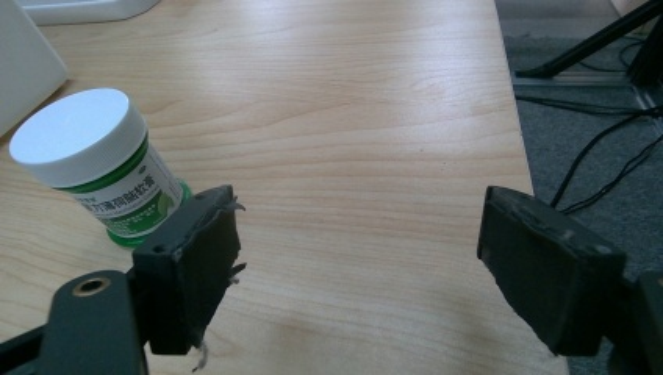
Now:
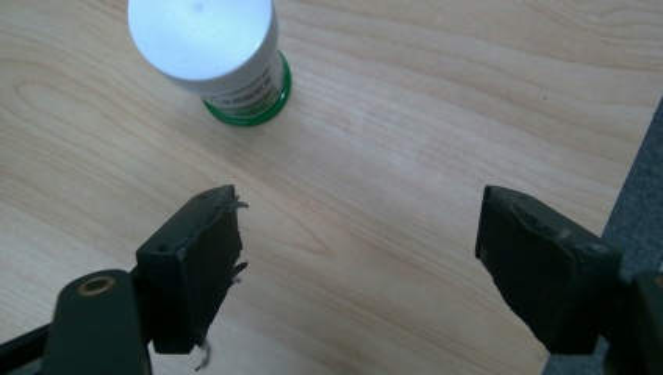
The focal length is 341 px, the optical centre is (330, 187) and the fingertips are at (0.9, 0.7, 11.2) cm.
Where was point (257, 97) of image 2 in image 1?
[142, 199]
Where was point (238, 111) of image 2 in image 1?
[129, 221]
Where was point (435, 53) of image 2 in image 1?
[315, 148]
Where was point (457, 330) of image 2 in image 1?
out of view
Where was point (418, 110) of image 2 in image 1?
[310, 189]
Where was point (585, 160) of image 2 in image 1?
[484, 182]
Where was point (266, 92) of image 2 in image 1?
[153, 196]
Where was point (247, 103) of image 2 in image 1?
[134, 207]
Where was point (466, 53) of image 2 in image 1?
[341, 141]
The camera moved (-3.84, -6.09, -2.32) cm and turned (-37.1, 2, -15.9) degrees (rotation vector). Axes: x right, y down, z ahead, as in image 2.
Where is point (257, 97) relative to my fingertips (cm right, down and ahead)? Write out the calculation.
Match in image 1: (142, 199)
Lens distortion: small
With the camera's turn undone = (142, 199) rotated by (37.1, -2, 15.9) degrees = (110, -133)
Disparity in y = -133 - 97 = -230 px
Pixels from centre = -133 - 187 = -320 px
Depth = (focal length * move down - pixels from centre * move ahead) / disparity = (341 * (-6.09) - (-320) * (-2.32)) / (-230) = (-2076.69 - 742.4) / (-230) = -2819.09 / (-230) = 12.3 cm
Right of the camera = (x - centre x) * depth / focal length = (257 - 330) * 12.3 / 341 = -2.6 cm
Down from the camera = (y - centre y) * depth / focal length = (97 - 187) * 12.3 / 341 = -3.2 cm
Offset = (right, down, depth) - fingertips = (-2.6, -3.2, 12.3) - (0.9, 0.7, 11.2) = (-3.5, -3.9, 1.1) cm
Is that point where the fingertips would close? no
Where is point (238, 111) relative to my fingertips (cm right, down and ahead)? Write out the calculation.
Match in image 1: (129, 221)
Lens distortion: small
With the camera's turn undone = (129, 221) rotated by (37.1, -2, 15.9) degrees = (96, -102)
Disparity in y = -102 - 111 = -213 px
Pixels from centre = -102 - 187 = -289 px
Depth = (focal length * move down - pixels from centre * move ahead) / disparity = (341 * (-6.09) - (-289) * (-2.32)) / (-213) = (-2076.69 - 670.48) / (-213) = -2747.17 / (-213) = 12.9 cm
Right of the camera = (x - centre x) * depth / focal length = (238 - 330) * 12.9 / 341 = -3.5 cm
Down from the camera = (y - centre y) * depth / focal length = (111 - 187) * 12.9 / 341 = -2.9 cm
Offset = (right, down, depth) - fingertips = (-3.5, -2.9, 12.9) - (0.9, 0.7, 11.2) = (-4.4, -3.6, 1.7) cm
Is that point where the fingertips would close? no
